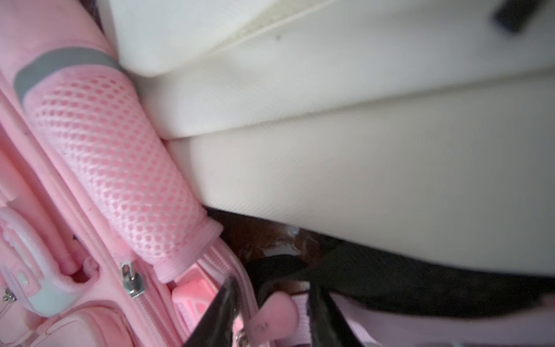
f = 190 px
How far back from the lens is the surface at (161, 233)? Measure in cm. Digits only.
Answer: 7.7
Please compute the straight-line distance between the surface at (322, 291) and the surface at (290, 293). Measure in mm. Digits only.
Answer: 18
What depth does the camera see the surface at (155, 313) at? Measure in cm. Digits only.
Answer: 10.8
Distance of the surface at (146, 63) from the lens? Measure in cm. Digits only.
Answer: 7.5
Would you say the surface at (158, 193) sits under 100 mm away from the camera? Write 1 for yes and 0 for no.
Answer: 1
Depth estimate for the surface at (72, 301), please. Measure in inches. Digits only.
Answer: 4.7
